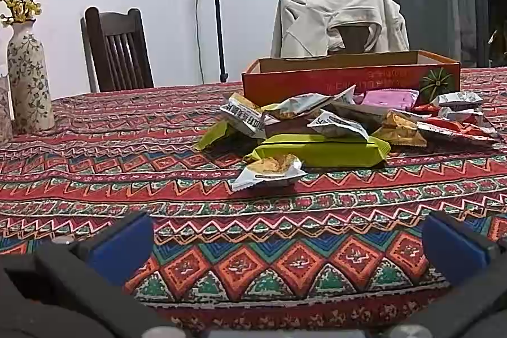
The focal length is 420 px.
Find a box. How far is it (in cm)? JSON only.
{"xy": [271, 79], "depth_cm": 59.9}
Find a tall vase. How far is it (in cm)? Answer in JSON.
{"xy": [30, 92], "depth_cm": 60.7}
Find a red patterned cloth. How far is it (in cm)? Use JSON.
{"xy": [328, 253], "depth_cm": 25.8}
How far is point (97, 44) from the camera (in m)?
1.062
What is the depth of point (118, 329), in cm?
5.9
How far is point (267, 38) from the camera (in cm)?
217.2
